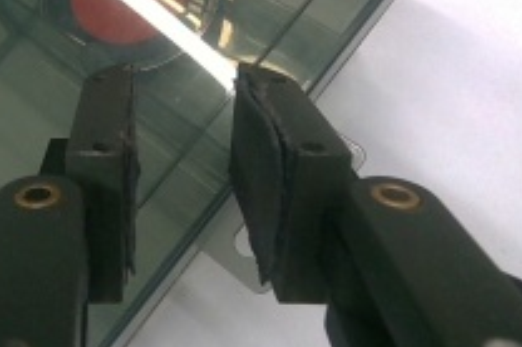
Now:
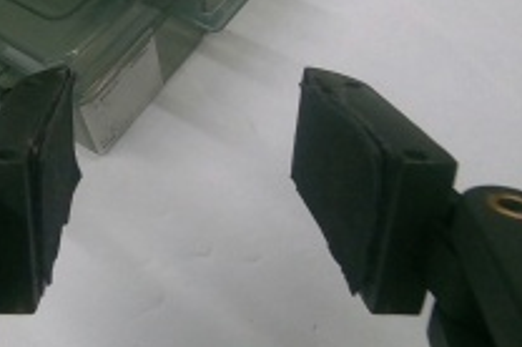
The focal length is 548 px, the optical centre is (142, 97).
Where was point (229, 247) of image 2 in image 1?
out of view
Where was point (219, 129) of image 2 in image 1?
out of view
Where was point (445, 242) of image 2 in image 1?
on the gripper
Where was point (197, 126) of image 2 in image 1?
[226, 344]
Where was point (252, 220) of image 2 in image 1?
out of view
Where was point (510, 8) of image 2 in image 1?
out of view
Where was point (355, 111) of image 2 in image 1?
on the gripper
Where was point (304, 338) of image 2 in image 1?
out of view
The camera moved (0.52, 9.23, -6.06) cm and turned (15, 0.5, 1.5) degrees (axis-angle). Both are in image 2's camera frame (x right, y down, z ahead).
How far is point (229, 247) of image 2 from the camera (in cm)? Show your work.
In image 1: out of view, so can't triangulate
Depth ~ 16.0 cm
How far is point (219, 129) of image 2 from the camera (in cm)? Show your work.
In image 1: out of view, so can't triangulate
Depth ~ 18.4 cm
